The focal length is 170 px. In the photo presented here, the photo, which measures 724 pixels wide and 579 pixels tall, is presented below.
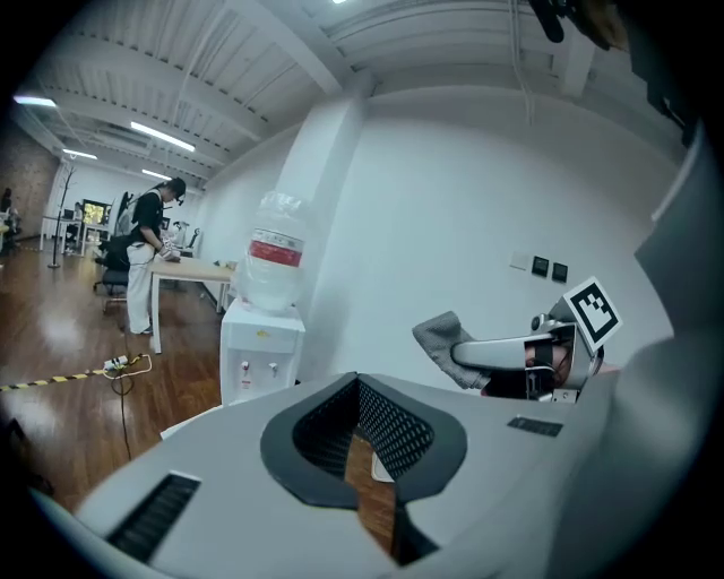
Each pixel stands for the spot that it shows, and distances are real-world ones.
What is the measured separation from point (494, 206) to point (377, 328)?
0.997m

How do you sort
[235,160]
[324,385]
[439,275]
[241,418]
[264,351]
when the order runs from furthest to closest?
[235,160] > [439,275] > [264,351] > [324,385] > [241,418]

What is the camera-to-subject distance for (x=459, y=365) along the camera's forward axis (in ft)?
0.533

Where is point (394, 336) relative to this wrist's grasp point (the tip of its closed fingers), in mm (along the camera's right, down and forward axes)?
(196, 235, 862)

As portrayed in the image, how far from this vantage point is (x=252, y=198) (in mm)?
1840

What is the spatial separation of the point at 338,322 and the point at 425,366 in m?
0.618

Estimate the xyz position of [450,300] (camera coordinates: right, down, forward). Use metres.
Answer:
(0.490, 0.068, 0.853)

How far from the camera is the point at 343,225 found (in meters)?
1.183

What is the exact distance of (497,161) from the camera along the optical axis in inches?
29.05

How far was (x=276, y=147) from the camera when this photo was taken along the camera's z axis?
68.47 inches

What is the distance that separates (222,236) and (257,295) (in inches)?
99.87

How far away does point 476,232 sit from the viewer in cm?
80.5

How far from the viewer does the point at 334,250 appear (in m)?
1.202

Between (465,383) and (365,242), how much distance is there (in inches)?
40.42

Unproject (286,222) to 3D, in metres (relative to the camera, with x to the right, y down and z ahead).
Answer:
(-0.249, -0.225, 0.540)

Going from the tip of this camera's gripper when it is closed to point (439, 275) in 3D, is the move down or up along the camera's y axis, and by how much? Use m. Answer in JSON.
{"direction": "up", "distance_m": 0.121}

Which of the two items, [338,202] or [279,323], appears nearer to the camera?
[279,323]

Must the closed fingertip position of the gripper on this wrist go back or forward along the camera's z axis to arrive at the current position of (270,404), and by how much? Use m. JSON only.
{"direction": "back", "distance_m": 0.045}

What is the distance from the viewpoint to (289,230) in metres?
0.548

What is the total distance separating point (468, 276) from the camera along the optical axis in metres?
0.818

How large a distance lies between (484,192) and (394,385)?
115.9 centimetres

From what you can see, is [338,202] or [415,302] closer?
[415,302]

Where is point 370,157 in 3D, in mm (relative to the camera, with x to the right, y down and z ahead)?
(84, -994, 1122)

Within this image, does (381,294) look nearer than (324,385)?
No

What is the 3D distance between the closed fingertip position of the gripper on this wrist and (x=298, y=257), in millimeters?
559

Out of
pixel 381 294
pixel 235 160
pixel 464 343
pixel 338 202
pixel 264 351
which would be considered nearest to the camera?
pixel 464 343

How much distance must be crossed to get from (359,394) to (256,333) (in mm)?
561
